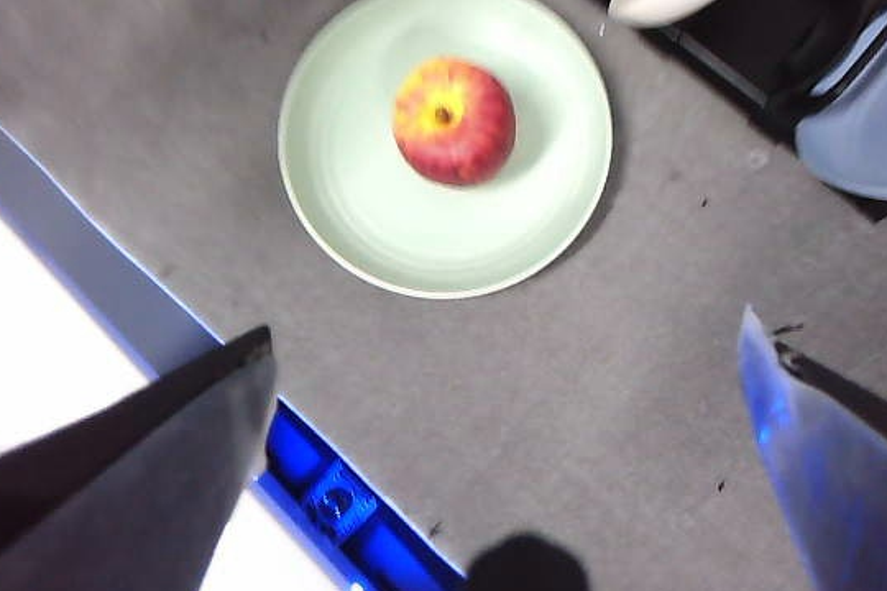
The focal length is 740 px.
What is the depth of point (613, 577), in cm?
41.0
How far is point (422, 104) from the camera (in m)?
0.403
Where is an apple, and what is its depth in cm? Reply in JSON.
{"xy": [455, 117], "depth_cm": 40.1}
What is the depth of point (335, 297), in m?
0.445
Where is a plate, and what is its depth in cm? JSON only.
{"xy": [422, 238], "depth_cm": 45.0}
